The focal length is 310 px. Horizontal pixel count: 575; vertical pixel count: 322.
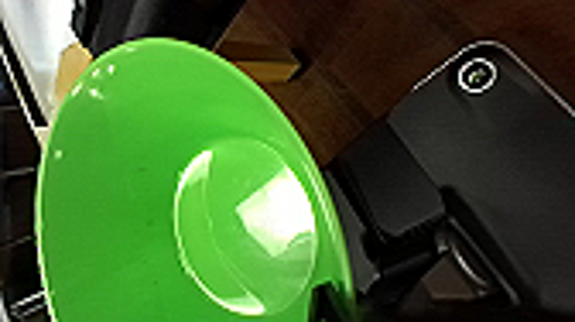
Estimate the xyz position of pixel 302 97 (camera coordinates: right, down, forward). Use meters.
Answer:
(0.055, -0.220, 1.077)

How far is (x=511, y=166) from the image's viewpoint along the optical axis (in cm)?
50.4

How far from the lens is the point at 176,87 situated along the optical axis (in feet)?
0.527

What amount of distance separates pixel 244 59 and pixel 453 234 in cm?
63.6

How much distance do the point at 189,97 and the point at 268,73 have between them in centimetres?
80.2

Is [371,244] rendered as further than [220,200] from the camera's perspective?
Yes

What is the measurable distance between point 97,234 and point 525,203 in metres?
0.589

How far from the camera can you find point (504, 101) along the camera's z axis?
495 millimetres

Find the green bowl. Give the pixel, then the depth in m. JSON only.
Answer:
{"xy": [172, 214], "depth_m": 0.204}

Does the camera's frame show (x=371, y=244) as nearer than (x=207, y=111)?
No

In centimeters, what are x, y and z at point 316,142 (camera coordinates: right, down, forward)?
(10.3, -6.5, 108.2)

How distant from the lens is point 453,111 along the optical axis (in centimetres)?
54.7

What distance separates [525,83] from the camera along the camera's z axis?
0.474 meters

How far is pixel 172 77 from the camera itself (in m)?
0.156

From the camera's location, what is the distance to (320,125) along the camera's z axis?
1058 millimetres

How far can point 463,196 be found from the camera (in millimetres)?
553

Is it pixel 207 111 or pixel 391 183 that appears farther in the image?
pixel 391 183

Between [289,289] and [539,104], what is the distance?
507mm
